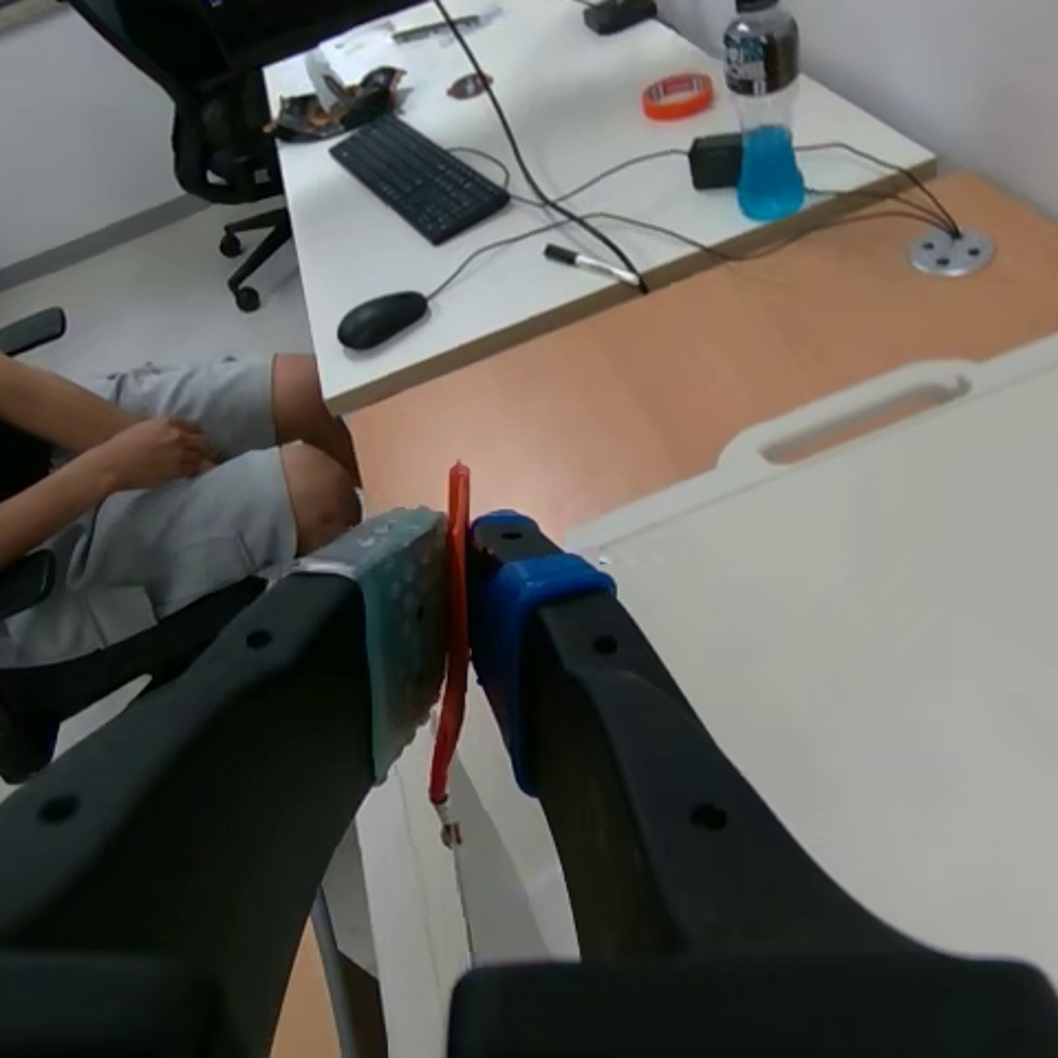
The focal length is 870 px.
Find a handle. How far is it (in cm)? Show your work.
Location: (796, 435)
Endpoints: (719, 465), (974, 366)
Apparent size = sqrt((974 - 719)^2 + (465 - 366)^2) = 274 px
Real size: about 13.2 cm
Distance = focal length * real size / apparent size = 870 * 13.2 / 274 = 41.9 cm
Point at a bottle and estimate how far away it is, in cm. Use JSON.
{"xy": [761, 38], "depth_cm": 76.2}
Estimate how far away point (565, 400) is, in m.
0.805
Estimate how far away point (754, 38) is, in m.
0.765
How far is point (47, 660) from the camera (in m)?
0.914
